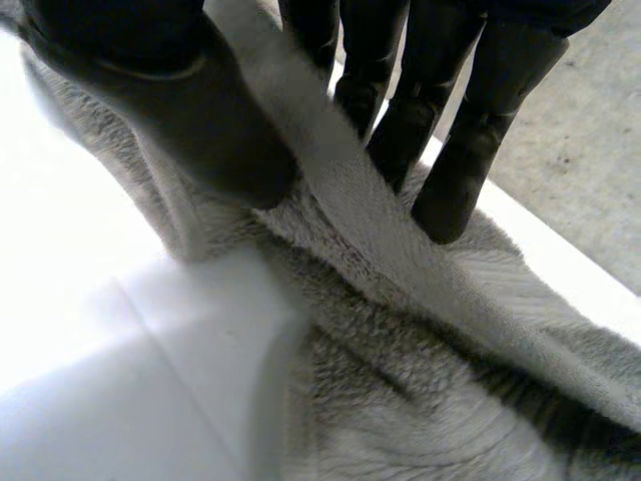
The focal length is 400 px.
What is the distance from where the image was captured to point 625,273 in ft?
1.601

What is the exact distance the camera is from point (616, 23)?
455mm

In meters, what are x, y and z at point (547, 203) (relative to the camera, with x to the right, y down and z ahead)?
(0.310, -0.045, 0.528)

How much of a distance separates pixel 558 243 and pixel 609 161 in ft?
0.373

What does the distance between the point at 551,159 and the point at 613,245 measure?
0.131 metres

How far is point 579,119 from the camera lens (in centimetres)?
49.1

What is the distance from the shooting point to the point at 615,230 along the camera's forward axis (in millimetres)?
488

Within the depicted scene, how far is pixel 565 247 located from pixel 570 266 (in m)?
0.043

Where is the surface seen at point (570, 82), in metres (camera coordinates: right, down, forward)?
(0.318, -0.194, 0.490)

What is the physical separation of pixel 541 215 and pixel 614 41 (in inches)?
8.59

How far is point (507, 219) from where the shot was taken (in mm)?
486

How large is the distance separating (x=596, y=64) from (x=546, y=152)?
11.3cm

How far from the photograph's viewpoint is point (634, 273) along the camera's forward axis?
48.3cm

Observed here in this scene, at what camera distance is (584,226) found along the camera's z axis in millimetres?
506

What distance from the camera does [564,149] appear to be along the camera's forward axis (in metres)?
0.506

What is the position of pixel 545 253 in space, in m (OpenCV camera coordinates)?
(0.270, 0.019, 0.463)

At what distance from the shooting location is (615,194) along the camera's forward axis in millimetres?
482

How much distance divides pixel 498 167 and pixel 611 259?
182 millimetres
